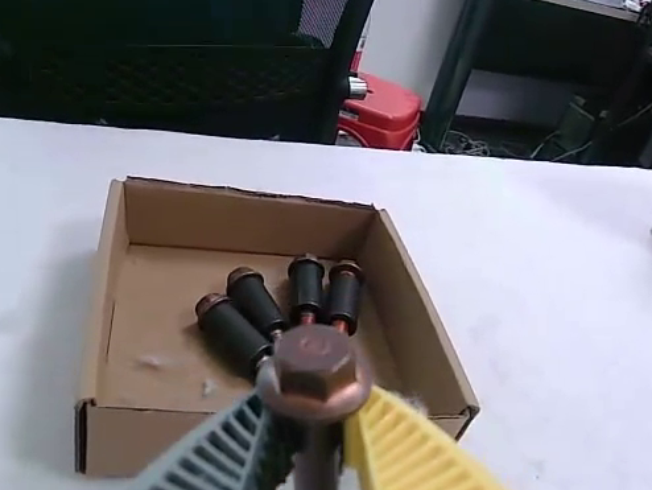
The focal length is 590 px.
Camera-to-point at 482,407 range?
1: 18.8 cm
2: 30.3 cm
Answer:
2: 30.3 cm
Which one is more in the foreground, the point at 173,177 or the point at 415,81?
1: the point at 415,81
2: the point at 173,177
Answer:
2: the point at 173,177
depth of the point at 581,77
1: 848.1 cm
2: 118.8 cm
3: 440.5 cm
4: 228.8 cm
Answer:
4: 228.8 cm
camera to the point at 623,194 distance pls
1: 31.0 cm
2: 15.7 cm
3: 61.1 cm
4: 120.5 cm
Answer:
3: 61.1 cm
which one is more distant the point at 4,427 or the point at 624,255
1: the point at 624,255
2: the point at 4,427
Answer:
1: the point at 624,255
